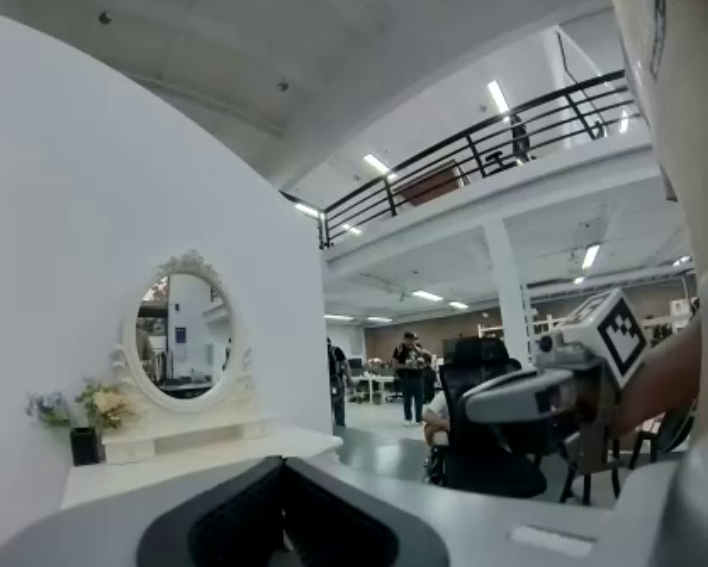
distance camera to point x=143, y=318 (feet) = 2.9
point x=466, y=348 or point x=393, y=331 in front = point x=466, y=348
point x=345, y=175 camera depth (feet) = 17.7
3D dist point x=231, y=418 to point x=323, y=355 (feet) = 2.7
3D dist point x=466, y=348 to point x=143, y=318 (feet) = 6.4
